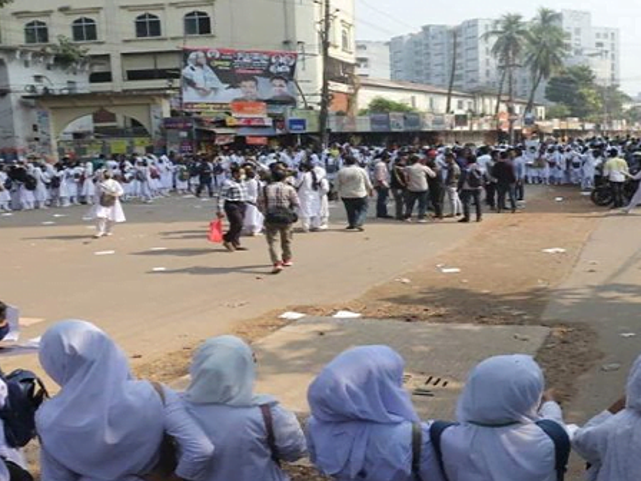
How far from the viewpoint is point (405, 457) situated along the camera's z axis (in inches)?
97.9

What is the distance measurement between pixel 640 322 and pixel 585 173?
663 inches

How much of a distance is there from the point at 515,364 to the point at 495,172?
1484cm

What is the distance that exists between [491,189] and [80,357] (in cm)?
1586

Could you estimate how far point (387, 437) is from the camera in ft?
8.19

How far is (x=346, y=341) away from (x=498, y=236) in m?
7.17

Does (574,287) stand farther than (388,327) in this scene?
Yes

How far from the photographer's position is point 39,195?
22319 millimetres

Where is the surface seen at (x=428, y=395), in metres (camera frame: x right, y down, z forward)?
(0.76, 1.09, 5.19)

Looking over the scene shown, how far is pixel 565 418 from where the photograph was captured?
472 centimetres

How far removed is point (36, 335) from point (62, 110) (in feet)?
105

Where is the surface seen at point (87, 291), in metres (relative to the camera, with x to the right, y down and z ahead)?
(-2.87, 0.63, 9.69)

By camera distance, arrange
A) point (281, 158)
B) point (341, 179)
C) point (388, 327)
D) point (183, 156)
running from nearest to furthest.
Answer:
1. point (388, 327)
2. point (341, 179)
3. point (281, 158)
4. point (183, 156)

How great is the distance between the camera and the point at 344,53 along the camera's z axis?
48.2 metres

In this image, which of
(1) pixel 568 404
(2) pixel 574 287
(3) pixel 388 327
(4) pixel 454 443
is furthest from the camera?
(2) pixel 574 287

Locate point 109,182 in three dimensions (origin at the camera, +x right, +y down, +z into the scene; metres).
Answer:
(-3.87, -1.07, 14.35)

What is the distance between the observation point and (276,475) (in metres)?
2.81

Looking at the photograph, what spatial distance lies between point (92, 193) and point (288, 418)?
850 inches

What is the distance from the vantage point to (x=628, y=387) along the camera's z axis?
2479mm

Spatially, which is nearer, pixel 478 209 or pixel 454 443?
pixel 454 443

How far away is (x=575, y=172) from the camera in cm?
2410

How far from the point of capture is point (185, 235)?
14.6 metres

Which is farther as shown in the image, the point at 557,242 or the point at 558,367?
the point at 557,242
